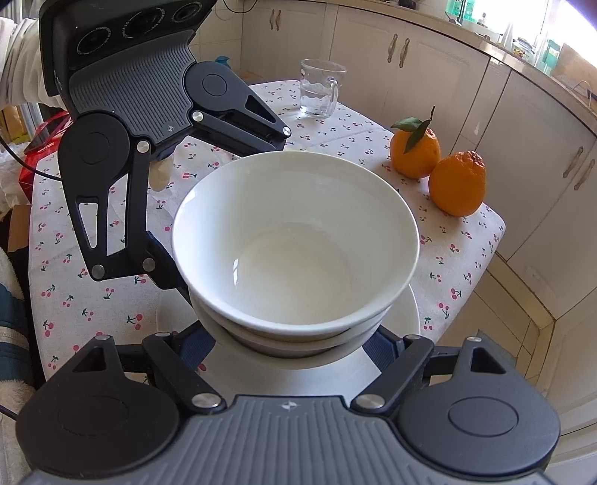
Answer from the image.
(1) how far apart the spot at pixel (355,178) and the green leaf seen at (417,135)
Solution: 24.8 cm
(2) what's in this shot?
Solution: A gripper is around a stack of white bowls on a cherry-print tablecloth, with two orange fruits, a clear glass mug and kitchen cabinets behind, and a second gripper reaching in from the upper left.
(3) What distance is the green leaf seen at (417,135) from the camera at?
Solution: 31.0 cm
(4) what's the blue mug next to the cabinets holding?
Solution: mug is clear, not blue; looks like water
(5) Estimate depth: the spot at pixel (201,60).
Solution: 147.3 cm
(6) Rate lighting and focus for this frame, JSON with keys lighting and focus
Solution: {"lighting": "bright, window blown out at top right", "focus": "mostly sharp"}
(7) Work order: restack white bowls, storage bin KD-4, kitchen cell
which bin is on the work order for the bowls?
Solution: The work order lists bin KD-4.
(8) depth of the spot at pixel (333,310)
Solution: 12.8 cm
